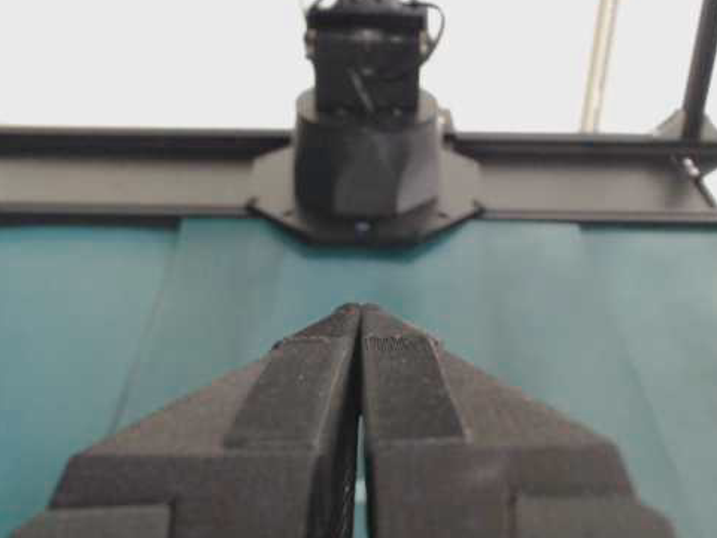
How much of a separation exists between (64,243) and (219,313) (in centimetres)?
16.3

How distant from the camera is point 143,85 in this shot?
1275 millimetres

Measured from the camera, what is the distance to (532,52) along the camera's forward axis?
1.250 metres

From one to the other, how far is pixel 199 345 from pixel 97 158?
0.317 m

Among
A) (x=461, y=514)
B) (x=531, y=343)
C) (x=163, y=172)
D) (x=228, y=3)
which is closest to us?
(x=461, y=514)

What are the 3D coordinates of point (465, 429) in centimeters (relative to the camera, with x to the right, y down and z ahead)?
(1.1, 1.7, 10.1)

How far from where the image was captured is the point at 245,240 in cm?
74.1

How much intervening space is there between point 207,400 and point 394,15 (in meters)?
0.616

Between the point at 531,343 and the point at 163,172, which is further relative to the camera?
the point at 163,172

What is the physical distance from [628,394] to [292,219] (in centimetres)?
30.1

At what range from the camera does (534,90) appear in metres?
1.276

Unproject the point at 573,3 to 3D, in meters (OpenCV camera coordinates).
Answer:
(0.276, -0.341, 1.217)

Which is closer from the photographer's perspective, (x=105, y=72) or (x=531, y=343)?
(x=531, y=343)

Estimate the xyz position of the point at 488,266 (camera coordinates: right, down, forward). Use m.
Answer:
(0.098, -0.002, 0.714)

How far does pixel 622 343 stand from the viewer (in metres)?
0.632

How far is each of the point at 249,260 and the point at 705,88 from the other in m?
0.510

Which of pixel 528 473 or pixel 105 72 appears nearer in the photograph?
pixel 528 473

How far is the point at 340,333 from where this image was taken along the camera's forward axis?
0.477 feet

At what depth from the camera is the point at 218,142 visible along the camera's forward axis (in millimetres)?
883

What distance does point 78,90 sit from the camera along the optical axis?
1279 mm

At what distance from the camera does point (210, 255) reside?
721mm

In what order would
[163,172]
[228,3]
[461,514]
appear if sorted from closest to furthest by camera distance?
1. [461,514]
2. [163,172]
3. [228,3]

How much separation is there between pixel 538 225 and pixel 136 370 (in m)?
0.348
